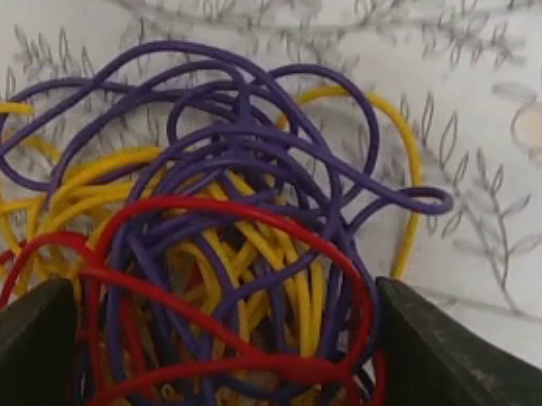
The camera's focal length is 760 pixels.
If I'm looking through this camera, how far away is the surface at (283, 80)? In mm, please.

About 156mm

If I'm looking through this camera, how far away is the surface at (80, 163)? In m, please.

About 0.160m

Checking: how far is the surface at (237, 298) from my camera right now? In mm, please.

About 135mm

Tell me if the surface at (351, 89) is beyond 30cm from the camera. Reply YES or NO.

NO

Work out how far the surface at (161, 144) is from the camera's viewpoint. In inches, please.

About 6.3in

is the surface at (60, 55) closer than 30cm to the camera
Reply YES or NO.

YES

